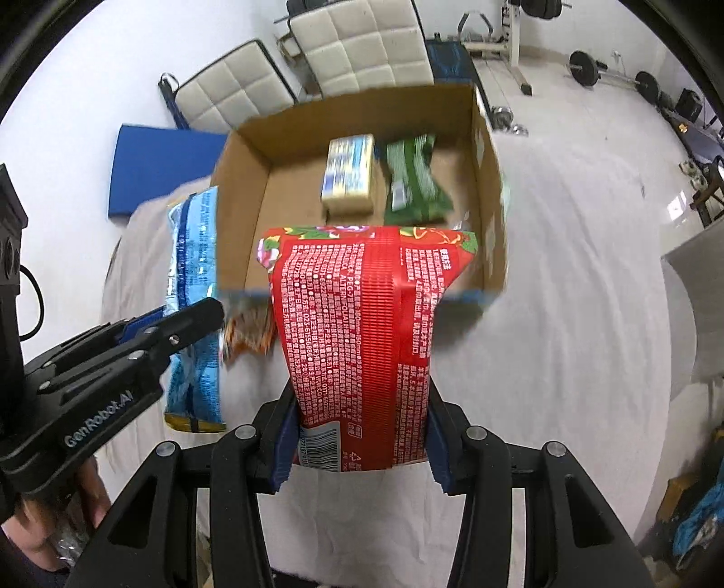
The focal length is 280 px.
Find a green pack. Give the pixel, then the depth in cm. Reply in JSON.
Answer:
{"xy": [414, 181], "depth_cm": 25.8}

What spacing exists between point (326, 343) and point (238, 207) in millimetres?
357

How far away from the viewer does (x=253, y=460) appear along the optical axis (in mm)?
63

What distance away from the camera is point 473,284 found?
0.874 feet

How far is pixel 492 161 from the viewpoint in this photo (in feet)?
0.675

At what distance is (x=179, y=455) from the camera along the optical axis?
0.194 feet

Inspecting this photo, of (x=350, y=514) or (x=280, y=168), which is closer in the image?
(x=350, y=514)

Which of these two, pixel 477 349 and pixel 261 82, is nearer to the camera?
pixel 477 349

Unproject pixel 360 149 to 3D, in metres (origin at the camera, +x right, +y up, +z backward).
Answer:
(-0.002, 0.177, -0.273)

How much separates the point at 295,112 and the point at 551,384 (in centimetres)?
44.9

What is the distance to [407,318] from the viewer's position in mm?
79

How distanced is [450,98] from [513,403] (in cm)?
34.5

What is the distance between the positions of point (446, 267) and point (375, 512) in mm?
308

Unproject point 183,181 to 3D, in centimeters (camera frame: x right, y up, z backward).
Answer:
(-54.5, 38.3, -64.7)

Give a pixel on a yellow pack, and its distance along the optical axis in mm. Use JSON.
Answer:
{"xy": [349, 174], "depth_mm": 271}

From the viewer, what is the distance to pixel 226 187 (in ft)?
1.075

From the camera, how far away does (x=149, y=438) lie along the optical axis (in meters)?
0.365

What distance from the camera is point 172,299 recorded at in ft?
0.390

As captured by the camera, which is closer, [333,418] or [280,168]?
[333,418]

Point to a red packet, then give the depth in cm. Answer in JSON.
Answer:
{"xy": [358, 335], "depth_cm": 8.1}
